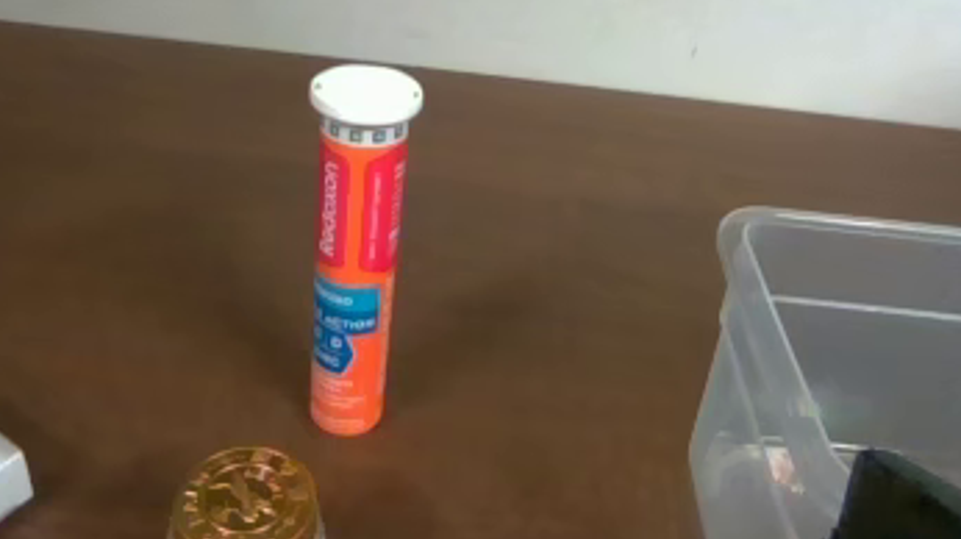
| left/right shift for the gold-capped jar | 4 cm left |
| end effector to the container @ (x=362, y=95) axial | 19 cm |
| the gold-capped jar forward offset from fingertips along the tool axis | 10 cm |
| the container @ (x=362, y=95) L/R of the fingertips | Left |
